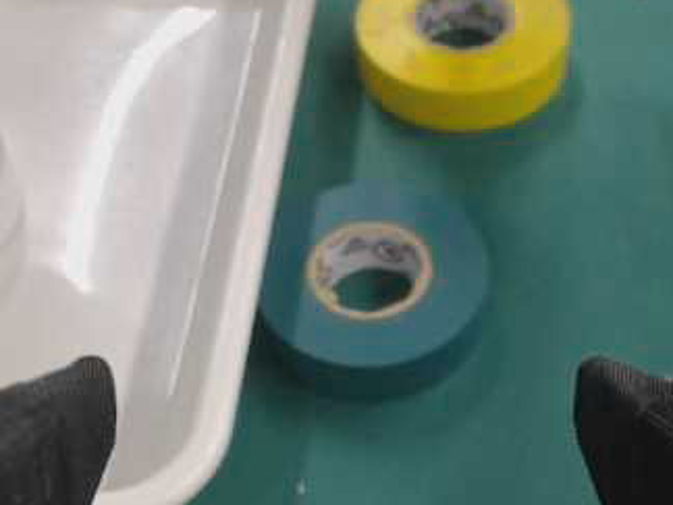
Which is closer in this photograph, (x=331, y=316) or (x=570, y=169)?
(x=331, y=316)

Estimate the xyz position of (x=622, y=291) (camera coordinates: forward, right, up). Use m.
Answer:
(0.409, 0.088, -0.012)

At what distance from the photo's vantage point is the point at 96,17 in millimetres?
504

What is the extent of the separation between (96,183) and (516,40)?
0.498 feet

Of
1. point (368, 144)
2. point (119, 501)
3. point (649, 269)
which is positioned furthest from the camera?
point (368, 144)

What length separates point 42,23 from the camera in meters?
0.50

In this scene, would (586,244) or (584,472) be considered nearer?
(584,472)

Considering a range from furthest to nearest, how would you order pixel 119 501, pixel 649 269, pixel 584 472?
pixel 649 269 → pixel 584 472 → pixel 119 501

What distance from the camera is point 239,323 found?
357 mm

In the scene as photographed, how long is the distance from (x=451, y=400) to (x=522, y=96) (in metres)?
0.12

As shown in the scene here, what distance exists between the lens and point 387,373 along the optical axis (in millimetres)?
375

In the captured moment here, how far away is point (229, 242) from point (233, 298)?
0.03 metres

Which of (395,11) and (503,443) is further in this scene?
(395,11)

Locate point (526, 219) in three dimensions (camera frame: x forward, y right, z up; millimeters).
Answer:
(431, 62, 11)

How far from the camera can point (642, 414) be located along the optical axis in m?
0.14

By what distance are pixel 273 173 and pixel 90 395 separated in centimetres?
24.2

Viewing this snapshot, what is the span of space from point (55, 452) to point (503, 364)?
26.6cm

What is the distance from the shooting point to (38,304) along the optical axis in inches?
16.39

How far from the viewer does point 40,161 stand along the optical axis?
45.7cm

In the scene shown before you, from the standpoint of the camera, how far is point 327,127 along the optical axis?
463 mm

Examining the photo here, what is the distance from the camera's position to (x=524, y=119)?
1.510 ft

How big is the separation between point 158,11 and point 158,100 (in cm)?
4.8

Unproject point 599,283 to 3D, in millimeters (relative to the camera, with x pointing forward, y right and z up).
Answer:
(412, 82, -10)
